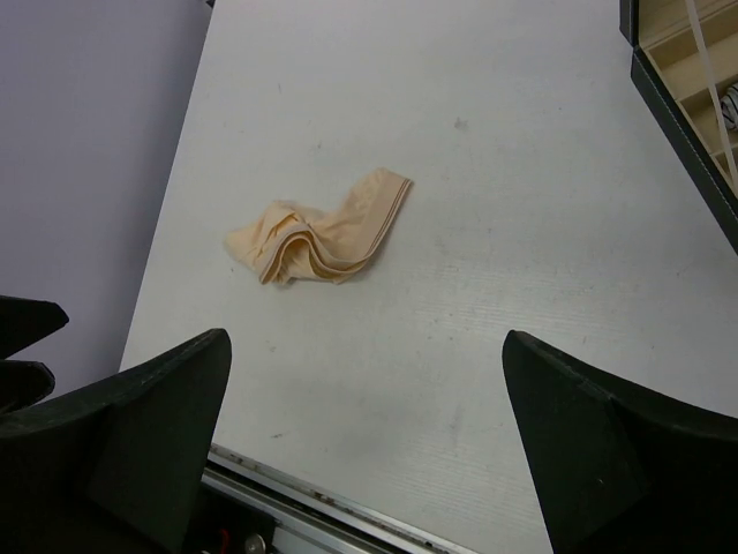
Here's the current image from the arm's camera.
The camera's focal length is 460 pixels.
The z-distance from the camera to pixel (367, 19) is 24 inches.
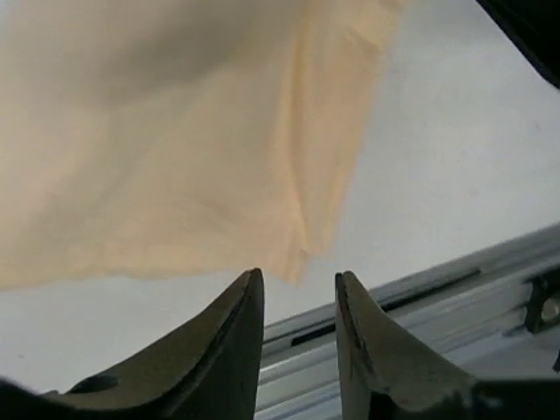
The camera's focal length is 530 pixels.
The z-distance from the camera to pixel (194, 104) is 10 inches.
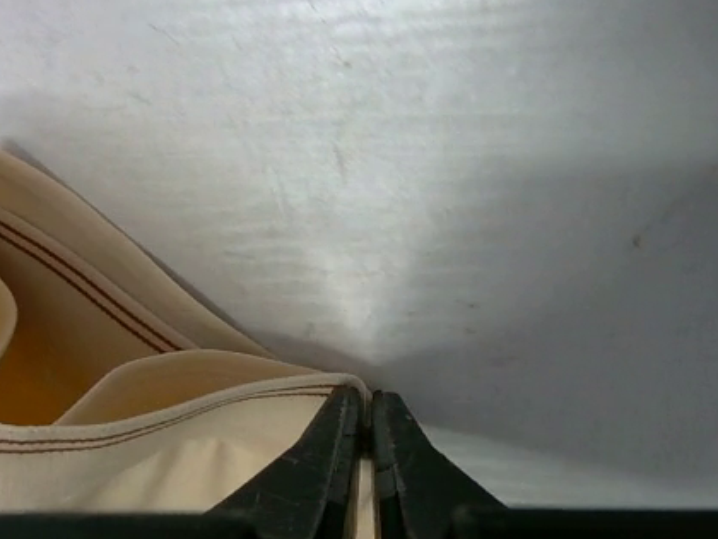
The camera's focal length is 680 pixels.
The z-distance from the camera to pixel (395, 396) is 5 inches.
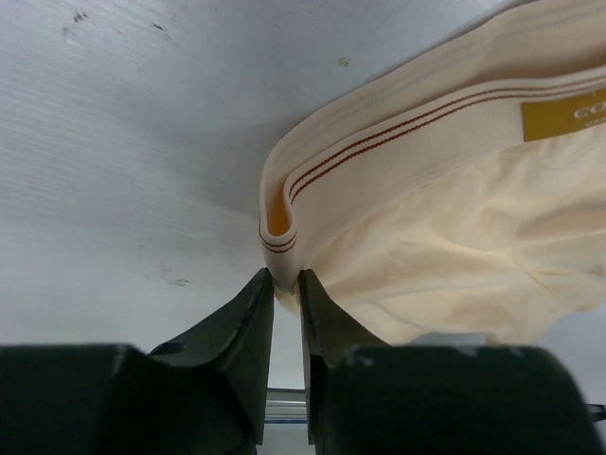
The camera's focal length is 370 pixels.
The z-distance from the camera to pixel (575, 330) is 13 inches.
